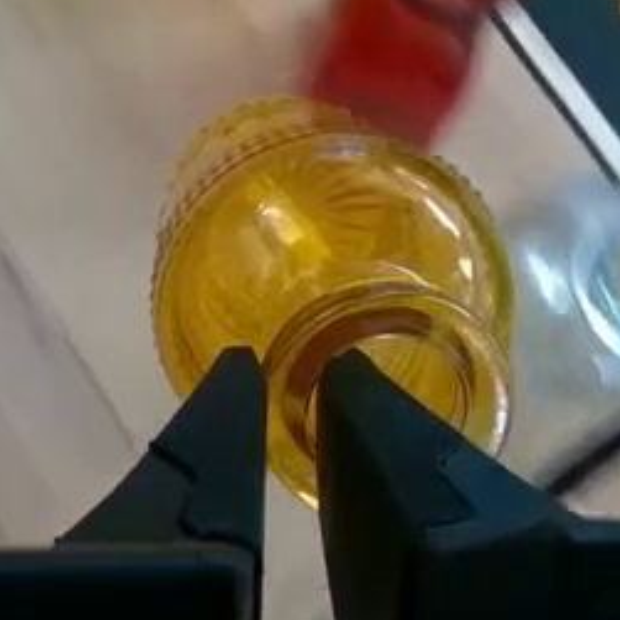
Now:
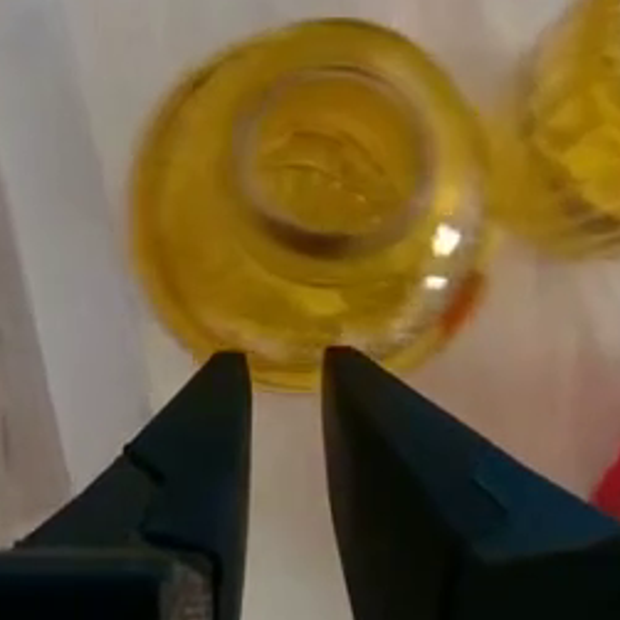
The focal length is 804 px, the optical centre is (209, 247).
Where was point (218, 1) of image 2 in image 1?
out of view
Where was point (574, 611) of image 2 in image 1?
on the gripper
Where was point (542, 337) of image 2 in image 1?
[218, 40]
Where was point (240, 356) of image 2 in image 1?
on the gripper
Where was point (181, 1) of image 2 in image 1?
out of view
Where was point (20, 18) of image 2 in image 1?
out of view
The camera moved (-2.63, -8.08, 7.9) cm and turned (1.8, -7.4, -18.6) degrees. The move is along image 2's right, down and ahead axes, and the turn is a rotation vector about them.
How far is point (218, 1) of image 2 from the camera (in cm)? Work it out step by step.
In image 1: out of view, so can't triangulate
Estimated depth: about 23.6 cm
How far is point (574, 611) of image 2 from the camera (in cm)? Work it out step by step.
In image 1: it moves with the camera, so can't triangulate
Estimated depth: about 4.4 cm
